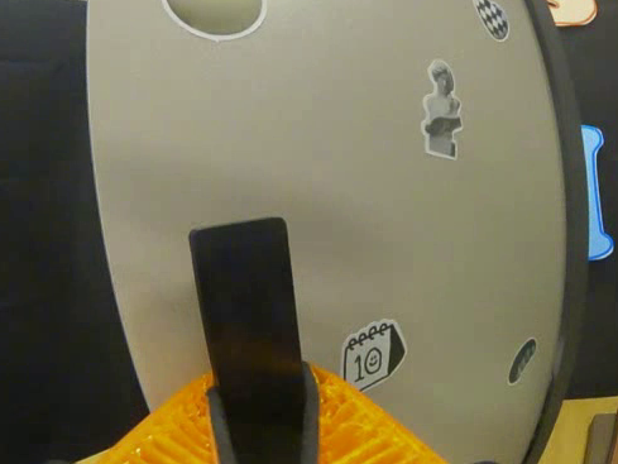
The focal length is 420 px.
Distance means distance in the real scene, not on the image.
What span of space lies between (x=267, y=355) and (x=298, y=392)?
0.71 inches

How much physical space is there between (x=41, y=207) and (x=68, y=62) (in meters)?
0.573

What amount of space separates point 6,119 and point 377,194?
1215 millimetres

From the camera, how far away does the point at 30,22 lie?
3.058ft

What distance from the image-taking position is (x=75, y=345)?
0.969 m

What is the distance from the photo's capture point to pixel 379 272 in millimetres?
157

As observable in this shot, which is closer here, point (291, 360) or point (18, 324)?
point (291, 360)

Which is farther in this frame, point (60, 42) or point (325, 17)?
point (60, 42)

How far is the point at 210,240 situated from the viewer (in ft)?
0.349

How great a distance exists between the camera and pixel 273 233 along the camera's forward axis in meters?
0.114

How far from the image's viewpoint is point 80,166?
1.051m

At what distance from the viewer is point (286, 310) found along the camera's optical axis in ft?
0.380

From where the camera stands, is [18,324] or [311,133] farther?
[18,324]

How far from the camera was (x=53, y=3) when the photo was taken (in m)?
0.995

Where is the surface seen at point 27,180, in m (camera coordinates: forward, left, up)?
(0.928, 0.795, 0.152)

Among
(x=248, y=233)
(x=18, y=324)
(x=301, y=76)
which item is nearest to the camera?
(x=248, y=233)

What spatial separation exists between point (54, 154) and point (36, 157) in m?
0.062

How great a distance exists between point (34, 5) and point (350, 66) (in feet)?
4.845

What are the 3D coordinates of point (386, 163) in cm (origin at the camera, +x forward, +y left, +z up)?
(15.3, -3.0, 3.0)

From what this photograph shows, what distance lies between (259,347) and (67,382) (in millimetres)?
1155

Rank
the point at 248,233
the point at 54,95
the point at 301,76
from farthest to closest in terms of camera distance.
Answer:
the point at 54,95
the point at 301,76
the point at 248,233

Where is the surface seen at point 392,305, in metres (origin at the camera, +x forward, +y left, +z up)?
(0.161, -0.035, -0.034)

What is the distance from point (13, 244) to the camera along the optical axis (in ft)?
2.898
